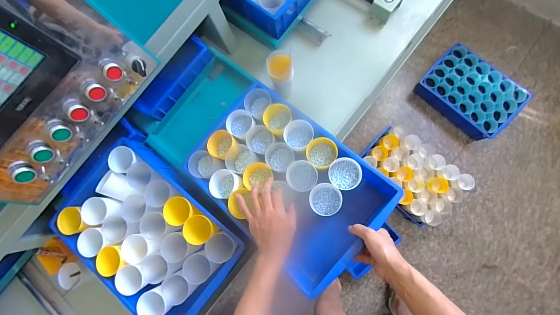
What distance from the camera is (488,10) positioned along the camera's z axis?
133.5 centimetres

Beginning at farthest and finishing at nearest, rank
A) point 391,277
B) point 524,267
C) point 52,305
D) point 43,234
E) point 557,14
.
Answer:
point 557,14, point 524,267, point 52,305, point 43,234, point 391,277

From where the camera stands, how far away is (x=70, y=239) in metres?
0.581

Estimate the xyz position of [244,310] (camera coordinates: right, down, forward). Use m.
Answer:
(-0.055, 0.237, 0.384)

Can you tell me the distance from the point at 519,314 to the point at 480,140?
0.758 m

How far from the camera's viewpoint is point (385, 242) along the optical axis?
0.423 meters

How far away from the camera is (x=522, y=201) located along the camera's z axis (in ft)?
3.638

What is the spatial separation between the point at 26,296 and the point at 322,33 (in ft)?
3.874

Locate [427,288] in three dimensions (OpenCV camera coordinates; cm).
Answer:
(21.5, 19.1, 36.0)

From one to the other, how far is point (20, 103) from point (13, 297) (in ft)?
2.451

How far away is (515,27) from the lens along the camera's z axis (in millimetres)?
1290

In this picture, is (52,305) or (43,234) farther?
(52,305)

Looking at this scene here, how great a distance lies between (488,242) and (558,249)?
27.6 cm

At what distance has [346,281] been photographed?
114.7 centimetres

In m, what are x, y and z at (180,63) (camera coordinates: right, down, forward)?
(-0.258, -0.244, 0.639)

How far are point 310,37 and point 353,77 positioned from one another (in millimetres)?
181

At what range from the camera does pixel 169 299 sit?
0.540 meters

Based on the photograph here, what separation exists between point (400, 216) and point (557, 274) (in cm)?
66.1

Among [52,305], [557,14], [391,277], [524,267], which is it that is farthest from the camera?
[557,14]

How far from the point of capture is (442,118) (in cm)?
121.1

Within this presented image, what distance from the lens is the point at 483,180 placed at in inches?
45.12

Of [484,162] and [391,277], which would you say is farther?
[484,162]
